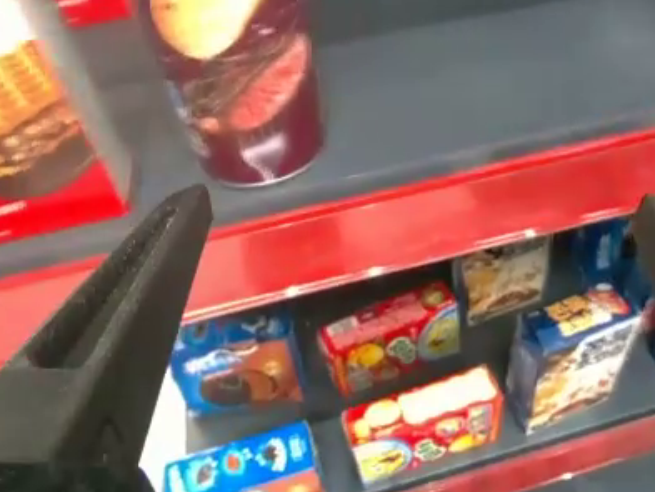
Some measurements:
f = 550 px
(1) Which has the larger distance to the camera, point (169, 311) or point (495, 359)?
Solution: Point (495, 359)
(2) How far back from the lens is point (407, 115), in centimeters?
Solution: 27.5 centimetres
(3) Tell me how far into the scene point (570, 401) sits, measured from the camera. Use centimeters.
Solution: 49.1 centimetres
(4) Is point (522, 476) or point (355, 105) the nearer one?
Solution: Point (355, 105)
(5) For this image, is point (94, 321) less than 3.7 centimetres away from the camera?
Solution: Nope
